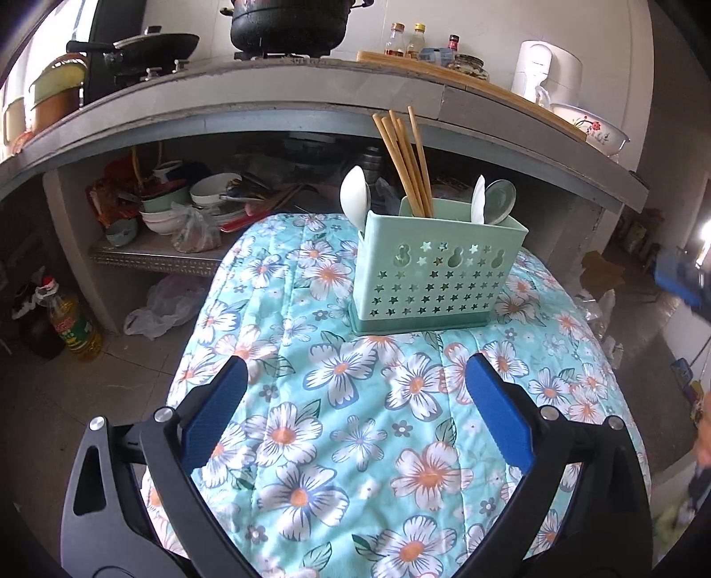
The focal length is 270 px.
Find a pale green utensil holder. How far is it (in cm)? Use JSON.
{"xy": [438, 276], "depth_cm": 27.3}
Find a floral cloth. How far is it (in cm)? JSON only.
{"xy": [355, 444], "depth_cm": 20.2}
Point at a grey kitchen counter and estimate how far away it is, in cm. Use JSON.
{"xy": [310, 89], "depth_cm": 30.1}
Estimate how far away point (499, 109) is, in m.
0.31
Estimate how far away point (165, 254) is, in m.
0.57
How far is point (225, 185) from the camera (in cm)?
67.3
